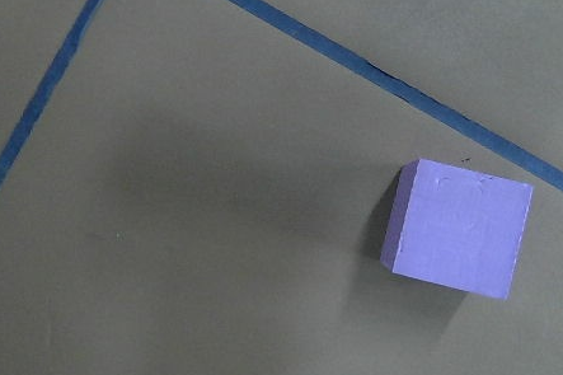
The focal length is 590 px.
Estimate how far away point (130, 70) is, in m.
0.354
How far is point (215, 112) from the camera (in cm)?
35.4
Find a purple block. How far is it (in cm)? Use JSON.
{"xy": [455, 226], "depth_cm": 29.4}
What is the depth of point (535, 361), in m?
0.355
